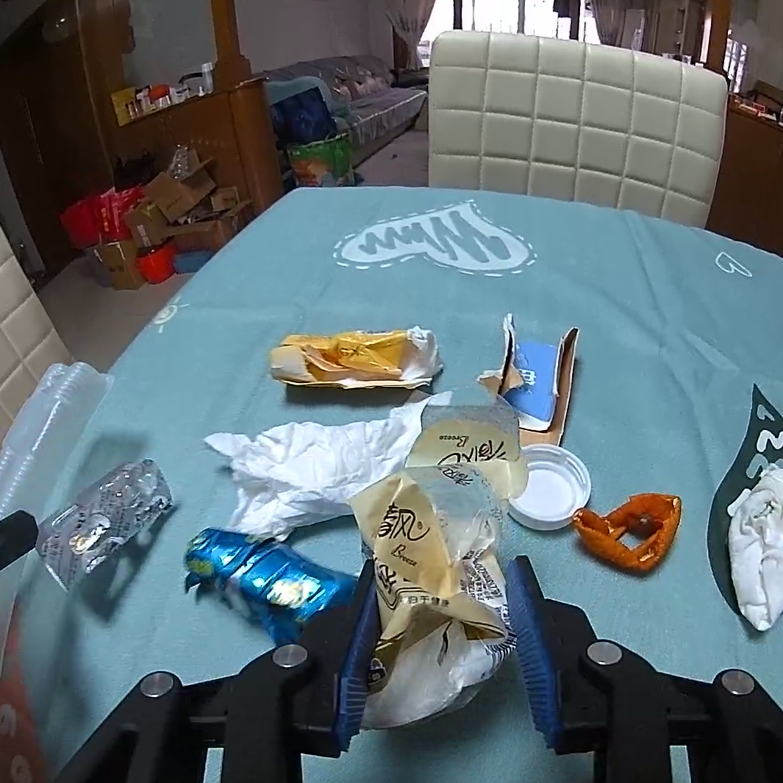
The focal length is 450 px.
Query: Should the photographer's focus distance for the yellow wrapper located at column 357, row 356 be set nearer or farther compared with that for the crinkly cream-yellow snack wrapper located at column 431, row 545?
Result: Farther
Query: Which of the yellow wrapper located at column 357, row 356 or the crinkly cream-yellow snack wrapper located at column 431, row 545 could the wrist camera touch with a longer straight move?
Result: The yellow wrapper
Query: Scanning this photo from bottom to top, which of the crinkly cream-yellow snack wrapper located at column 431, row 545 or the yellow wrapper located at column 357, row 356 do you reach last?
Result: The yellow wrapper
